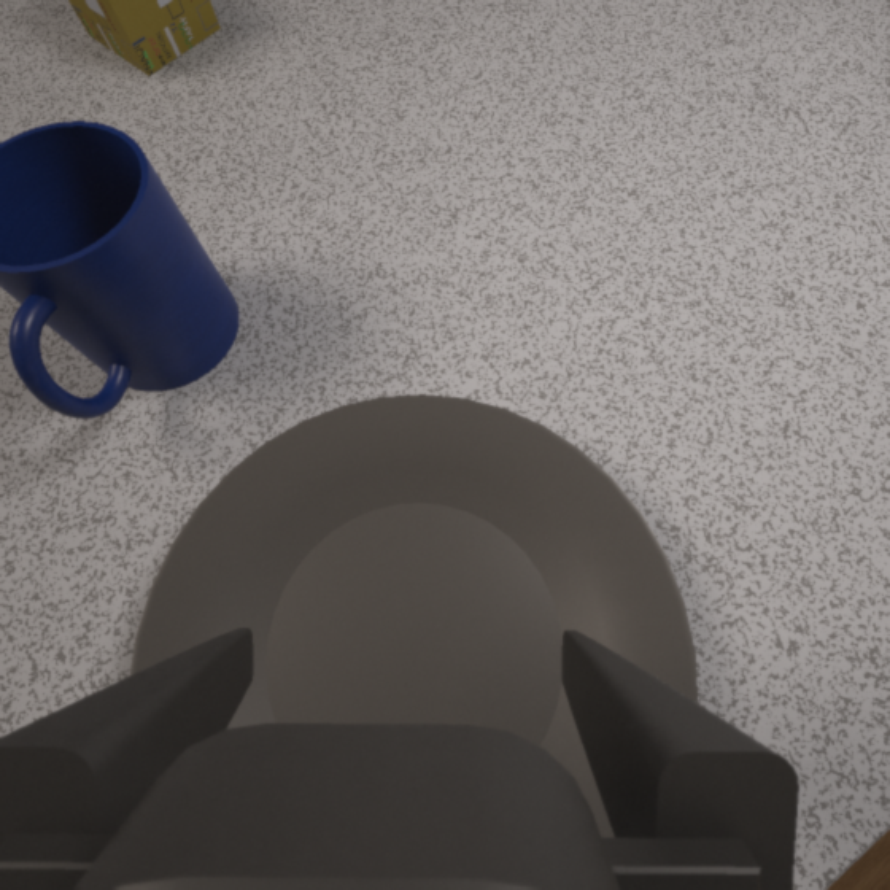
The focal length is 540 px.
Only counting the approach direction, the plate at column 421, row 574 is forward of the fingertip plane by 10.5cm.
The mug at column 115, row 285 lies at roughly 22.8cm from the camera.
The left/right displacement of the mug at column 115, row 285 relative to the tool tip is 12.8cm to the left.
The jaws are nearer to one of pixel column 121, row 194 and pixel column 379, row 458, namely pixel column 379, row 458.
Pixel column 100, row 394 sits 21.1cm from the gripper's fingertips.
